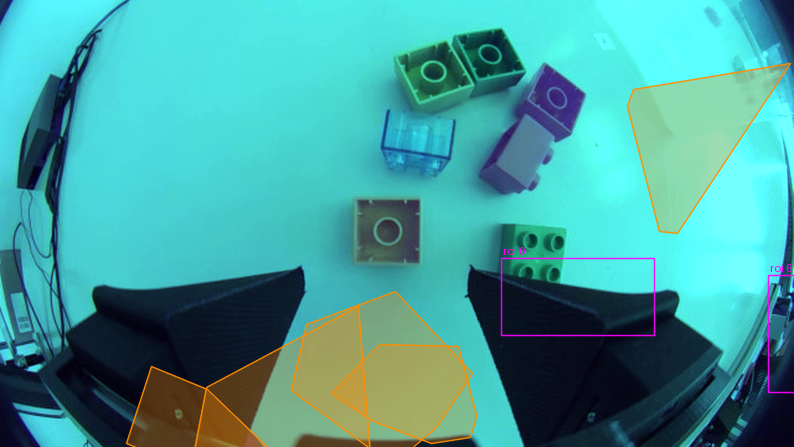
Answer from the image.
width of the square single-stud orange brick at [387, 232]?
3.1cm

